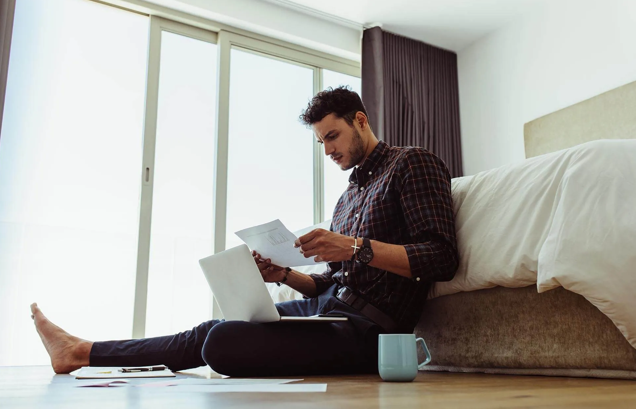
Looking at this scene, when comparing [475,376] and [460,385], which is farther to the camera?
[475,376]

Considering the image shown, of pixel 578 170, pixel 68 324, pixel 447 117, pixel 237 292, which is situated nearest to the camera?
pixel 578 170

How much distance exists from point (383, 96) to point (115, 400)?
10.6 ft

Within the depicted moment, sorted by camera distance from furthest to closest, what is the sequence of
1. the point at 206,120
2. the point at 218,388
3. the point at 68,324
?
1. the point at 206,120
2. the point at 68,324
3. the point at 218,388

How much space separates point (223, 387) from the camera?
3.46 ft

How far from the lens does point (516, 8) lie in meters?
3.71

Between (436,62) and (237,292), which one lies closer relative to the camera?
(237,292)

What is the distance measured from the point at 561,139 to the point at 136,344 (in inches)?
109

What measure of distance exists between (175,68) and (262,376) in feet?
8.31

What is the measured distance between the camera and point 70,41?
3.12 meters

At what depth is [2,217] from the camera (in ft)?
9.01

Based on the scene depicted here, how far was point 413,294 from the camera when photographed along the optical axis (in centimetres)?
153

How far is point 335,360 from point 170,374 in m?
0.42

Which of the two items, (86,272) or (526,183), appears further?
(86,272)

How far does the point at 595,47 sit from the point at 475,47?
1.07 m

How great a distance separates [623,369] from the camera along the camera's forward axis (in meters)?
1.16

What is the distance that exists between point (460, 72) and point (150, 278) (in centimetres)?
280

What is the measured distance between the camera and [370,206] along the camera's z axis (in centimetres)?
163

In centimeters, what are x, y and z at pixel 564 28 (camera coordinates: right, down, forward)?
(157, -112, 345)

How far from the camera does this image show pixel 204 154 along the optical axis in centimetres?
342

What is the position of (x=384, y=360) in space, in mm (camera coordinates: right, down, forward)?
(141, 331, 1157)

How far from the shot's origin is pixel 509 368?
137 centimetres

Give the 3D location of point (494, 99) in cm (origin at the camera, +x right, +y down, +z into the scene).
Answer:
(128, -76, 394)
